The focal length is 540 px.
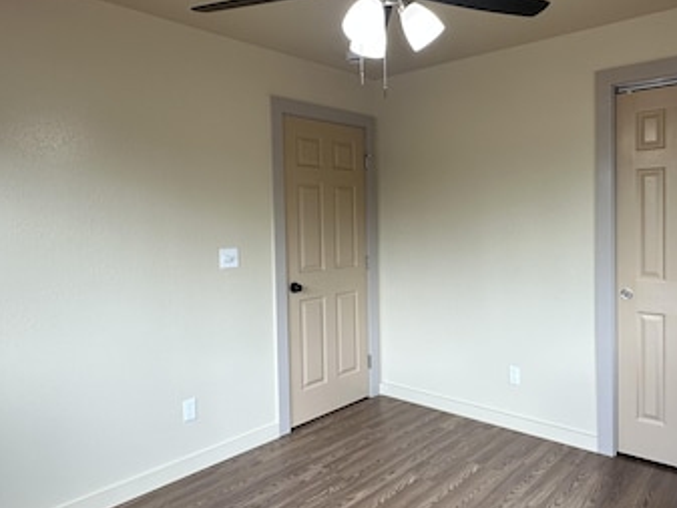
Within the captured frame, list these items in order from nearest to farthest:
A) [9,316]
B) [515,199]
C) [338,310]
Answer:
1. [9,316]
2. [515,199]
3. [338,310]

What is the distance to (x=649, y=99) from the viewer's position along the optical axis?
256 cm

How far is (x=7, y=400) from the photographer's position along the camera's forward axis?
245cm

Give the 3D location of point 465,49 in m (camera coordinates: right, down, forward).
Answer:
(0.79, -1.25, 3.14)

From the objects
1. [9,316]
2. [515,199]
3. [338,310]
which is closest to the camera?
[9,316]

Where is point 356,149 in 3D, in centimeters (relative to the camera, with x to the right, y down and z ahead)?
(16, -75, 380)

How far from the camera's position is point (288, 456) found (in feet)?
10.3

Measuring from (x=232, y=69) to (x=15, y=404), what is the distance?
1943mm

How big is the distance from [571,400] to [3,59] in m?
3.24

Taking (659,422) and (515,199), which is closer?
(659,422)

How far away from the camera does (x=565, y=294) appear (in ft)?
9.68

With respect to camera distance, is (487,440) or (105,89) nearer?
(105,89)

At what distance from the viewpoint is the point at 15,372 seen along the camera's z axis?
247 centimetres

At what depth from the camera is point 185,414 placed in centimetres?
301

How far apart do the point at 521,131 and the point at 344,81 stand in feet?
4.27

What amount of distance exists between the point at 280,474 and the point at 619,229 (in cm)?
224

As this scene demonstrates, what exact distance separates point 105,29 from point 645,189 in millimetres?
2786

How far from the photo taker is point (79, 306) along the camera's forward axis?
2.63 metres

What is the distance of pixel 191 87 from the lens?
2.96 metres

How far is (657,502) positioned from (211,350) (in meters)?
2.38

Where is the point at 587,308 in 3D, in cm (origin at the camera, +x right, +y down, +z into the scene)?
(142, 30, 286)

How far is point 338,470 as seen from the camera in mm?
2929

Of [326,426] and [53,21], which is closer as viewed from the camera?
[53,21]
